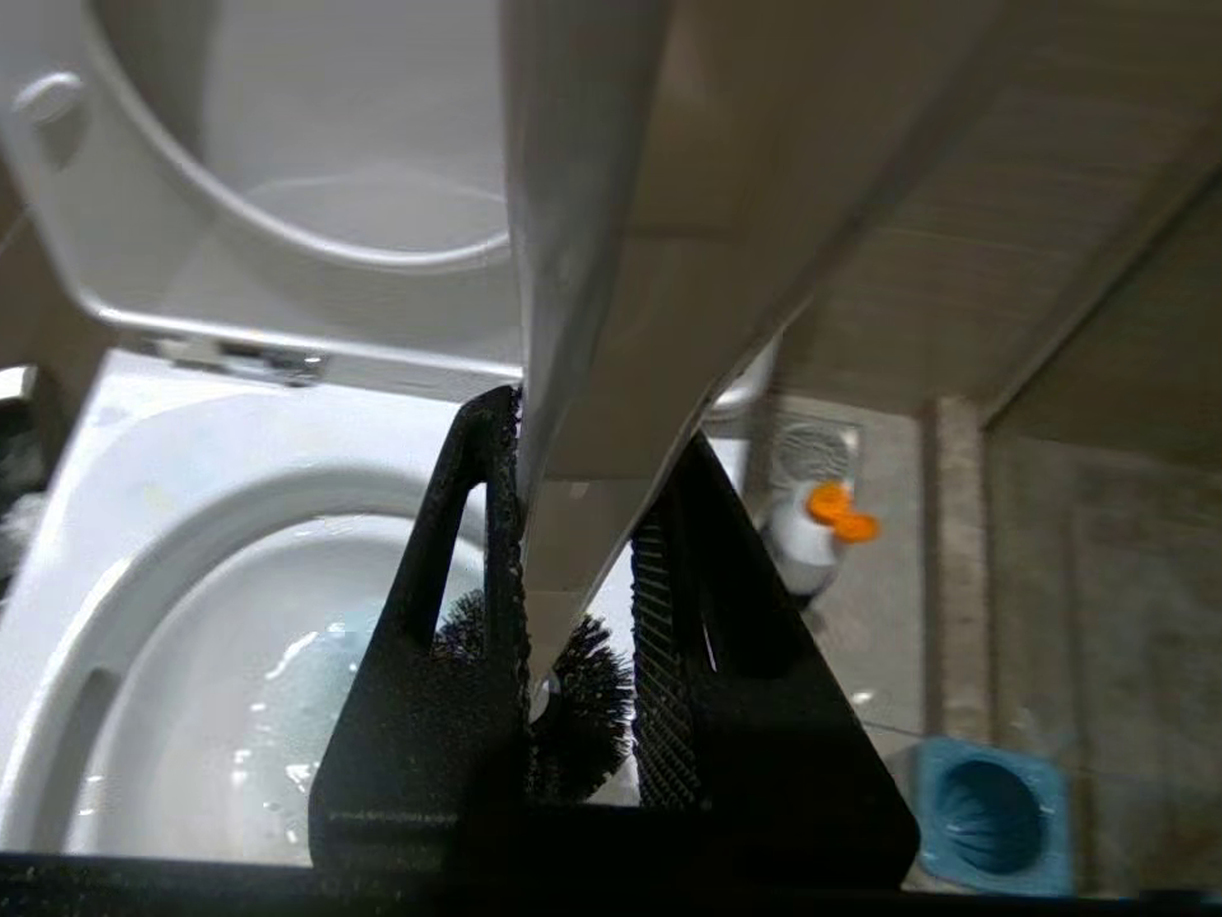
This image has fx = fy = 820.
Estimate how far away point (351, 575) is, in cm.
56.0
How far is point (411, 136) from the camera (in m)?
0.380
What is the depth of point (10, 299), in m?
0.811
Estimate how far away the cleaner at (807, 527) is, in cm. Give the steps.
Actual size ≈ 6.6 cm
Endpoints: (779, 499), (841, 561)
Apparent size = √((841 − 779)² + (561 − 499)²) = 88 px
Distance = focal length × actual size / apparent size = 820 × 6.6 / 88 = 61.5 cm
